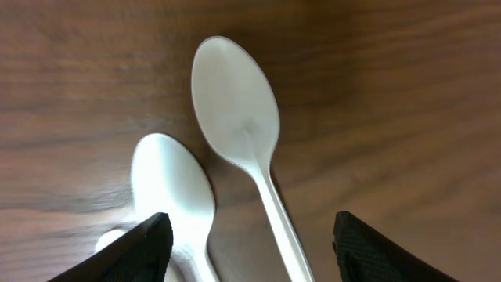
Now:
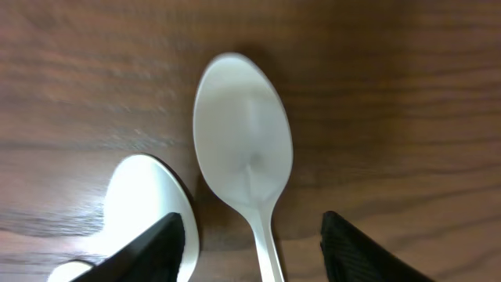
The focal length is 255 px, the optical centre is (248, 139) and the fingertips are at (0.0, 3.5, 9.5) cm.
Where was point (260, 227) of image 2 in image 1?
[262, 178]
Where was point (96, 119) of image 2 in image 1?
[113, 109]
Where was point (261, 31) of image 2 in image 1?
[237, 14]
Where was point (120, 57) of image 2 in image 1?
[123, 55]
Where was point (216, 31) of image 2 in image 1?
[199, 20]
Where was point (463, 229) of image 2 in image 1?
[435, 161]
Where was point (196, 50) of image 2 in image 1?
[184, 39]
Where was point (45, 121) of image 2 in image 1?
[71, 117]
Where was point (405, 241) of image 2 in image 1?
[387, 176]
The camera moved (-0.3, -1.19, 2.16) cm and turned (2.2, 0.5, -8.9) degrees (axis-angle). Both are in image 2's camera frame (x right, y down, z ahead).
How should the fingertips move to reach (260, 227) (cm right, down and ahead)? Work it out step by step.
Match in image 1: (262, 178)
Lens distortion: small
Without the rotation = (262, 178) rotated by (-2.2, -0.5, 8.9) degrees = (253, 190)
Parallax in y = 190 - 227 = -37 px
Pixels from centre = 190 - 139 = 51 px
Depth = (focal length · move down - pixels from centre · move ahead) / parallax = (255 · (-1.19) - 51 · 2.16) / (-37) = (-303.45 - 110.16) / (-37) = -413.61 / (-37) = 11.2 cm
Right of the camera = (x - centre x) · depth / focal length = (260 - 248) · 11.2 / 255 = 0.5 cm
Down from the camera = (y - centre y) · depth / focal length = (227 - 139) · 11.2 / 255 = 3.9 cm
Offset = (right, down, depth) - fingertips = (0.5, 3.9, 11.2) - (0.0, 3.5, 9.5) = (0.5, 0.4, 1.7) cm
If I closed now, would that point be between the fingertips? maybe
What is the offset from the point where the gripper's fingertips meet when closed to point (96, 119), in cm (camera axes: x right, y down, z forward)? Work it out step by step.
Match in image 1: (113, 109)
Lens distortion: small
Without the rotation = (113, 109) rotated by (-2.2, -0.5, 8.9) degrees = (116, 98)
Parallax in y = 98 - 119 = -21 px
Pixels from centre = 98 - 139 = -41 px
Depth = (focal length · move down - pixels from centre · move ahead) / parallax = (255 · (-1.19) - (-41) · 2.16) / (-21) = (-303.45 - (-88.56)) / (-21) = -214.89 / (-21) = 10.2 cm
Right of the camera = (x - centre x) · depth / focal length = (96 - 248) · 10.2 / 255 = -6.1 cm
Down from the camera = (y - centre y) · depth / focal length = (119 - 139) · 10.2 / 255 = -0.8 cm
Offset = (right, down, depth) - fingertips = (-6.1, -0.8, 10.2) - (0.0, 3.5, 9.5) = (-6.1, -4.3, 0.7) cm
If I closed now, would that point be between the fingertips? no
